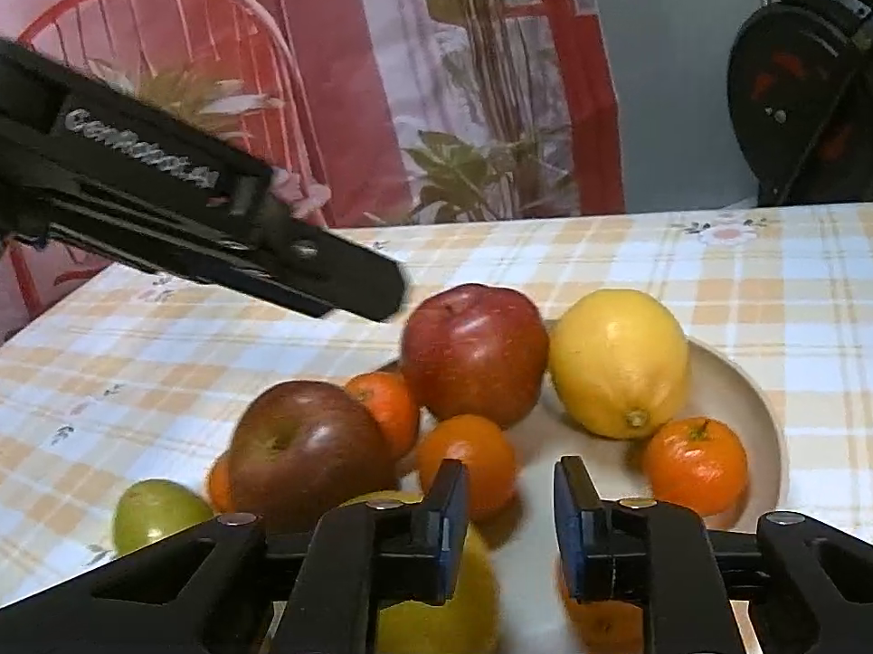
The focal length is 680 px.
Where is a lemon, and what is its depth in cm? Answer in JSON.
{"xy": [621, 357], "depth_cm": 23.8}
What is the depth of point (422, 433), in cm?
28.8
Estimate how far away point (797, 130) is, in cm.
123.7
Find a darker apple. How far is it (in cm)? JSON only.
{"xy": [309, 448], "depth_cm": 20.8}
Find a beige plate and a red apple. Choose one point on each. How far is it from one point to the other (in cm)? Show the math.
Beige plate: pixel (757, 416), depth: about 22.9 cm
Red apple: pixel (477, 353), depth: about 25.0 cm
Difference in the image plane: about 10.3 cm
Depth difference = 25.0 - 22.9 = 2.1 cm
Straight-line distance = sqrt(difference in the image plane^2 + depth difference^2) = sqrt(10.3^2 + 2.1^2) = 10.5 cm
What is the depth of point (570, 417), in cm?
26.1
